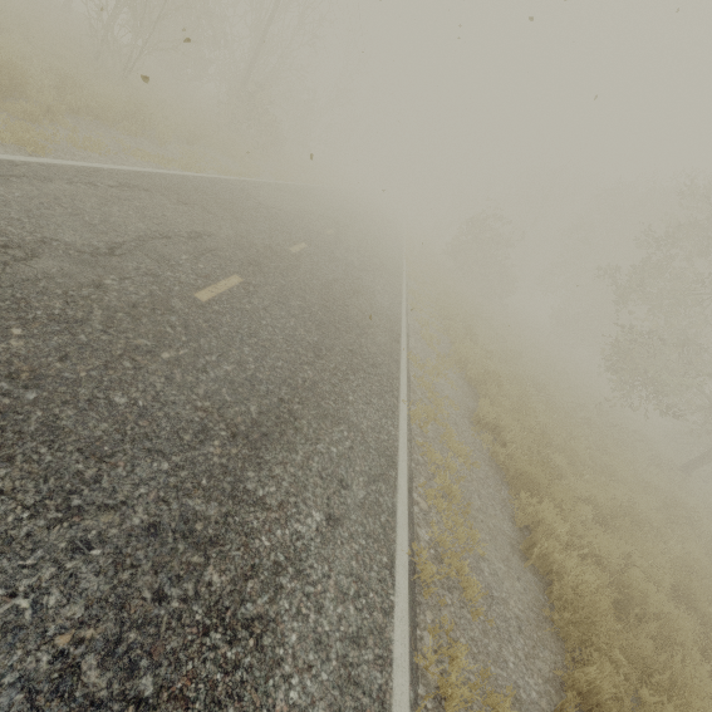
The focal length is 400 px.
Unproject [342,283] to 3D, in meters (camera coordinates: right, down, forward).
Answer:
(-0.39, -1.96, 10.61)

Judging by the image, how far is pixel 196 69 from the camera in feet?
79.8

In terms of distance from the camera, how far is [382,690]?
3042 mm

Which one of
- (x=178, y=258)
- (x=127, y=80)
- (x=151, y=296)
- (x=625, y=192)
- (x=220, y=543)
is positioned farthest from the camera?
(x=625, y=192)

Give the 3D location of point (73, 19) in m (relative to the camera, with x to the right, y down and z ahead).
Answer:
(-15.22, -18.13, 20.40)

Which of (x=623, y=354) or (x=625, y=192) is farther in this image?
(x=625, y=192)

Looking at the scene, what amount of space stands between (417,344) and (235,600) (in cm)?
891

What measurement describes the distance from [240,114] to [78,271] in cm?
2078

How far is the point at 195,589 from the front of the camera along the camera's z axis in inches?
106

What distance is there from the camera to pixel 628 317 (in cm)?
3350

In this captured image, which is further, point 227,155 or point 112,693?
point 227,155

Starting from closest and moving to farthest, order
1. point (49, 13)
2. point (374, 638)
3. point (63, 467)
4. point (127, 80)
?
point (63, 467) < point (374, 638) < point (127, 80) < point (49, 13)

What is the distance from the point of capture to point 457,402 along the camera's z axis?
30.9ft

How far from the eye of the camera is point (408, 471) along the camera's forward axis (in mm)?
5614

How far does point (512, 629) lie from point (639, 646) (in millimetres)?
2319

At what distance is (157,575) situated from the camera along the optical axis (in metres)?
2.61

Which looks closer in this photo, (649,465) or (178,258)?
(178,258)

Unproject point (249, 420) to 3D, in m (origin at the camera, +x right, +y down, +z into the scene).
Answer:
(-1.14, 0.67, 4.27)

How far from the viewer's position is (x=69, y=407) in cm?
310

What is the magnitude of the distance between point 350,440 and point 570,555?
13.2 feet

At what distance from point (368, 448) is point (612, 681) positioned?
3566mm

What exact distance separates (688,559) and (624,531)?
71.4 inches
